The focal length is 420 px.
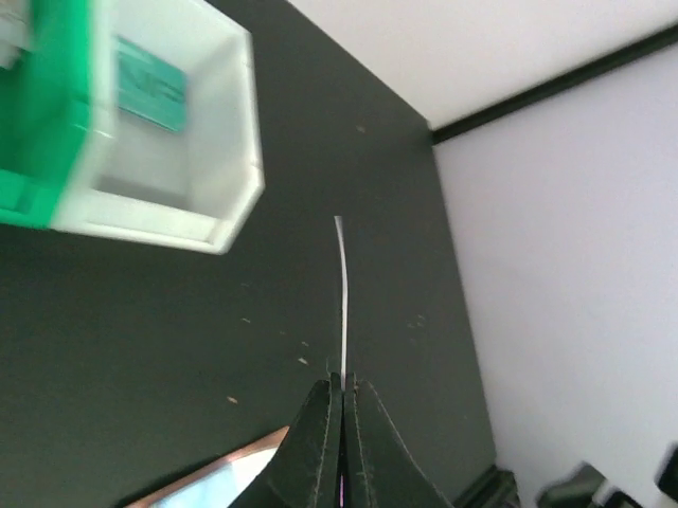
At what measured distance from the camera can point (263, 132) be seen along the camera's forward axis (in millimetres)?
454

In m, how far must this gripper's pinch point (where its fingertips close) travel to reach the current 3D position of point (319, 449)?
0.04

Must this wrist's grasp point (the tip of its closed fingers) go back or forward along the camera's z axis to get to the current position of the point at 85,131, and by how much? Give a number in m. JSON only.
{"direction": "forward", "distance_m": 0.119}

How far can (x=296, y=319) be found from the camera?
1.389ft

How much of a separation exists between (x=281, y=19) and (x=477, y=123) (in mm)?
523

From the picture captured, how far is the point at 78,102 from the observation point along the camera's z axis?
0.705 ft

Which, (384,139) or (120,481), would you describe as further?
(384,139)

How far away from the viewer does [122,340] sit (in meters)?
0.28

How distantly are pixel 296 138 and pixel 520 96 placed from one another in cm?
58.4

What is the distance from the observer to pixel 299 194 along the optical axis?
47.9 centimetres

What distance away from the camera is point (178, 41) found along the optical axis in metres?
0.33

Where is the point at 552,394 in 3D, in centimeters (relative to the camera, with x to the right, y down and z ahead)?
(40.0, 25.8, 77.7)

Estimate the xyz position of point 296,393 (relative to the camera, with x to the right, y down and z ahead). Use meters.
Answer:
(-0.042, 0.130, 0.397)

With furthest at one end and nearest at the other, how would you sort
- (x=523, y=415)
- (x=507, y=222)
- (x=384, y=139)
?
(x=507, y=222) > (x=523, y=415) > (x=384, y=139)

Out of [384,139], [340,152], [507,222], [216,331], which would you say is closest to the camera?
[216,331]

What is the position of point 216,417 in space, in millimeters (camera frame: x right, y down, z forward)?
(-96, 125, 322)

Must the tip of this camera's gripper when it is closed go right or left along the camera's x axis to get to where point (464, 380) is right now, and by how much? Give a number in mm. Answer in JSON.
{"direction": "right", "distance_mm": 218}

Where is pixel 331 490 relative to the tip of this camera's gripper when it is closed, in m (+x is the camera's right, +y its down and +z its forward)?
(-0.002, -0.002, -0.040)

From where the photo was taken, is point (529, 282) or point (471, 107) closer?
point (529, 282)

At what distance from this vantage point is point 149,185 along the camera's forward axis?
1.057ft

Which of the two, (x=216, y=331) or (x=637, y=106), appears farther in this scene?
(x=637, y=106)

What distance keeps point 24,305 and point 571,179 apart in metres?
0.86

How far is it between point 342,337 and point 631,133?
2.204 feet

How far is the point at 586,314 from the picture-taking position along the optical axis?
0.76 metres

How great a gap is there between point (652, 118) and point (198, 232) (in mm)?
819

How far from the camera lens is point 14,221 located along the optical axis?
0.730 ft

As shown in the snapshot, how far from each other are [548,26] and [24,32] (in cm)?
74.1
